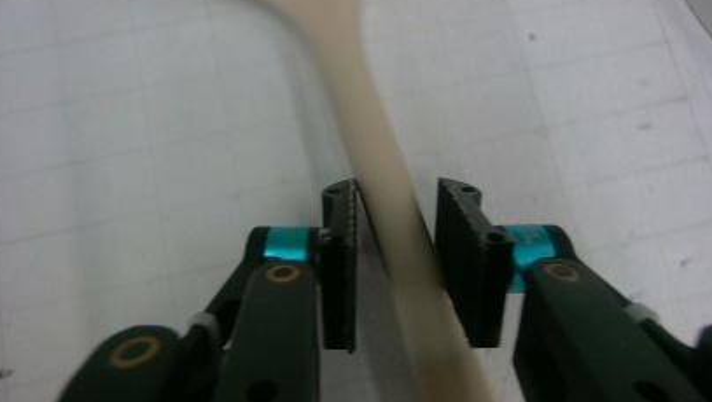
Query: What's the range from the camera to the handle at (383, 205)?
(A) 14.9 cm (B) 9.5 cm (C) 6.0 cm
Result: B
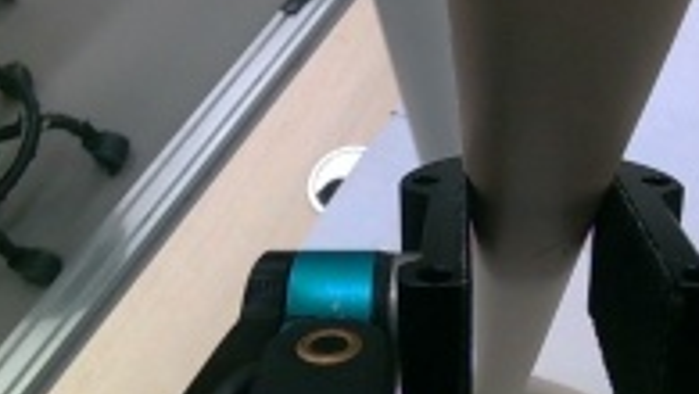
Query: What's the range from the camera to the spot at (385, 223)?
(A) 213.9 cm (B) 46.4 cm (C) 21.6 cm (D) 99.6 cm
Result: B
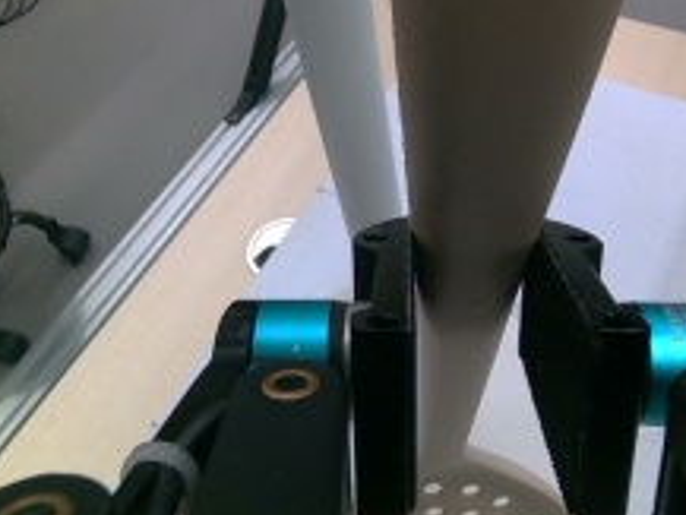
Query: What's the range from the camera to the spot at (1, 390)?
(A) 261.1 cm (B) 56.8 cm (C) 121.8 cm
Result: C
